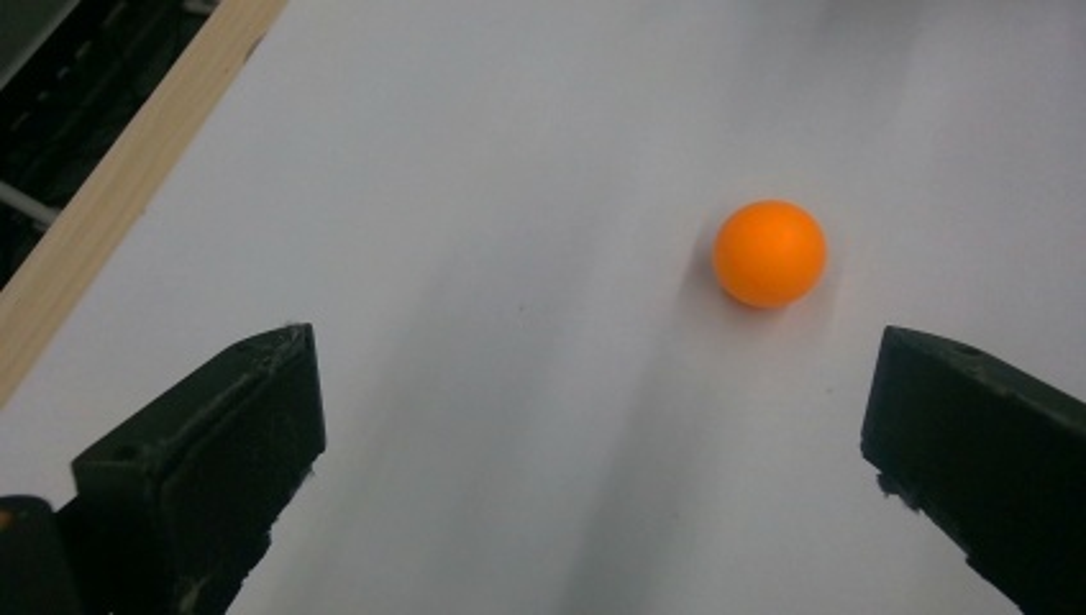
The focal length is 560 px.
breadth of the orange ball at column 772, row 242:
3.8 centimeters.
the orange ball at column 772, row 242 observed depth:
19.5 centimeters.
